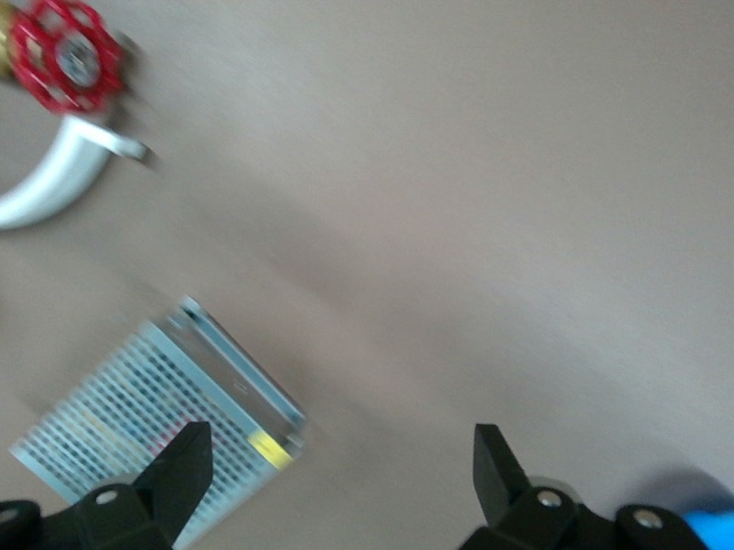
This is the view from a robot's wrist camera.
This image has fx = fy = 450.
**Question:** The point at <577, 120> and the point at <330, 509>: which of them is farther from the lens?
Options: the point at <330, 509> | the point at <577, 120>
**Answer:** the point at <330, 509>

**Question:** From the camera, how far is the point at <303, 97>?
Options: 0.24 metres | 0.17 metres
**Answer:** 0.24 metres

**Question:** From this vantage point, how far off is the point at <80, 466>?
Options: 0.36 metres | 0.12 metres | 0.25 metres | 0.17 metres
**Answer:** 0.25 metres

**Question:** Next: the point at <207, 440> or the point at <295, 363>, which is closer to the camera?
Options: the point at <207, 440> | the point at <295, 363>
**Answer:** the point at <207, 440>

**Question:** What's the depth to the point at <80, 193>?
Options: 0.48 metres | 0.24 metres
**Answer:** 0.24 metres

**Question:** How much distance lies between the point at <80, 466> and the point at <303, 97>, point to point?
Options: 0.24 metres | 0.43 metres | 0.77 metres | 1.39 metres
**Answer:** 0.24 metres

